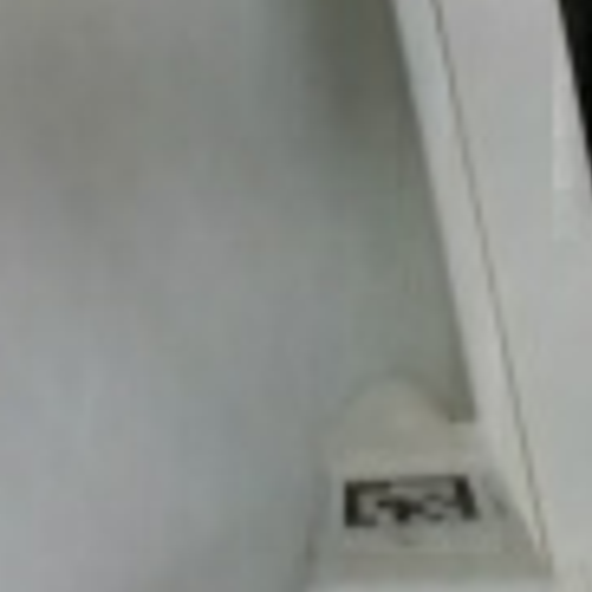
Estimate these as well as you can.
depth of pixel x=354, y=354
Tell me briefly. Pixel x=354, y=354 has a depth from the camera of 21.0 centimeters.
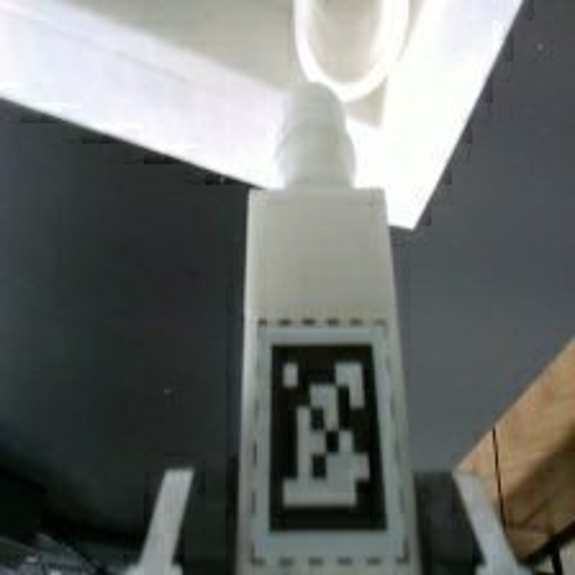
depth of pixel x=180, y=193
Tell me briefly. Pixel x=180, y=193 has a depth from the camera of 19.7 centimeters.
